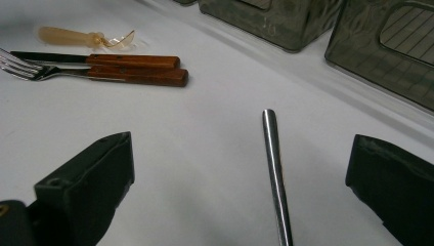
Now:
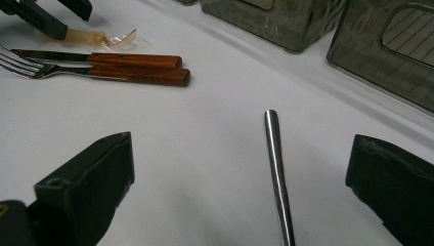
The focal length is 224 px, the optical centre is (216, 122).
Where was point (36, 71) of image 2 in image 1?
[35, 73]
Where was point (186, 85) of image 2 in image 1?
[185, 85]
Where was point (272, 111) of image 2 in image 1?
[270, 110]
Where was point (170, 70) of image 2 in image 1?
[168, 70]
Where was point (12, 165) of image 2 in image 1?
[12, 167]
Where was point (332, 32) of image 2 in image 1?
[330, 31]
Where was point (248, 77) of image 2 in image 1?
[246, 77]
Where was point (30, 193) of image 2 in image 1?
[30, 193]
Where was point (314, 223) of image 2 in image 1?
[313, 222]
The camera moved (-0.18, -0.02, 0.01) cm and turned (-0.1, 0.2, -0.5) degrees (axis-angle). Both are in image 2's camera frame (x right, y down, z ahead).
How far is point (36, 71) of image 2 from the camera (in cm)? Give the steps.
Same point in image 1: (35, 73)
Lens distortion: small
Without the rotation = (35, 73) rotated by (0.1, -0.2, 0.5) degrees = (34, 71)
Disparity in x = 34 − 36 = -2 px, too small to triangulate
Depth ≈ 22.3 cm
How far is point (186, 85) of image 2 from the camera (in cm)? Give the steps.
Same point in image 1: (185, 85)
Lens distortion: small
Without the rotation = (185, 85) rotated by (0.1, -0.2, 0.5) degrees = (185, 84)
Disparity in x = 185 − 186 = -1 px, too small to triangulate
Depth ≈ 19.5 cm
